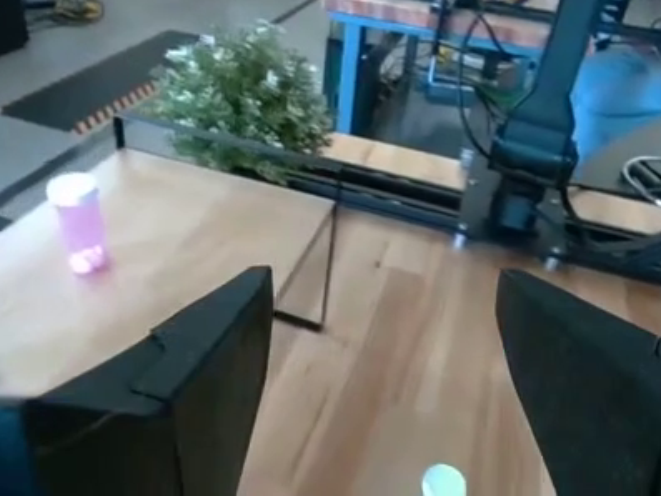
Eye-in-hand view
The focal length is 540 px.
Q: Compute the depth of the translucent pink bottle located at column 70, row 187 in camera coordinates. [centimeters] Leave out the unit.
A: 31.5
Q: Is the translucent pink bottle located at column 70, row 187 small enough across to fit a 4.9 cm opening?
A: Yes.
